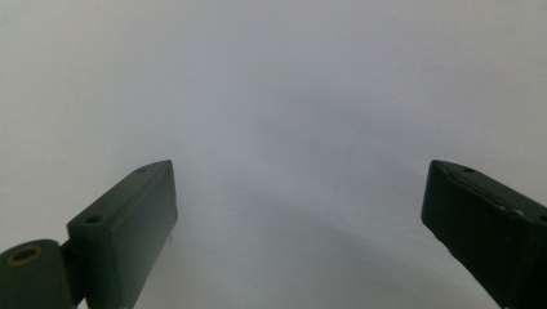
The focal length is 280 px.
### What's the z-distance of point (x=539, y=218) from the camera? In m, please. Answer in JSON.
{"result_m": 0.061}

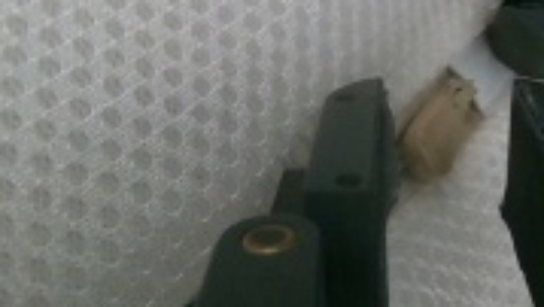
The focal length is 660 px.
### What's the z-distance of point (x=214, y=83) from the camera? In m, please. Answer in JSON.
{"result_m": 0.107}

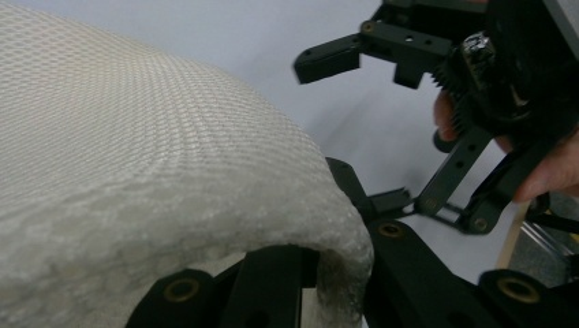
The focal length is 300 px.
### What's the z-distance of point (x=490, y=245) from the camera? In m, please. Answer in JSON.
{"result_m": 0.288}

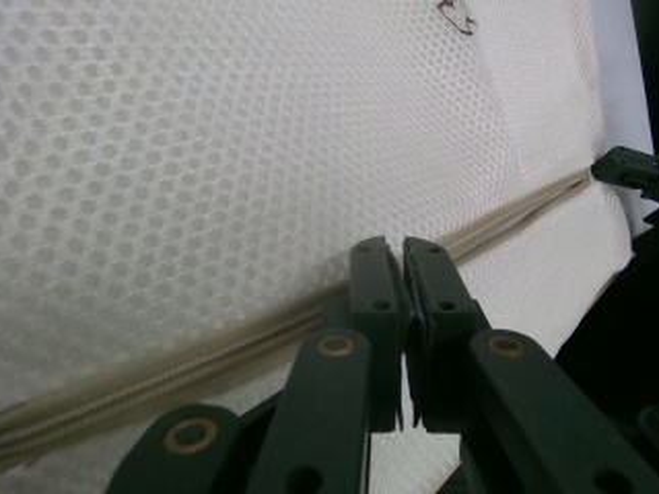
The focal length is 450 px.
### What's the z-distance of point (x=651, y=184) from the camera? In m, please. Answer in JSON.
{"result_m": 0.311}

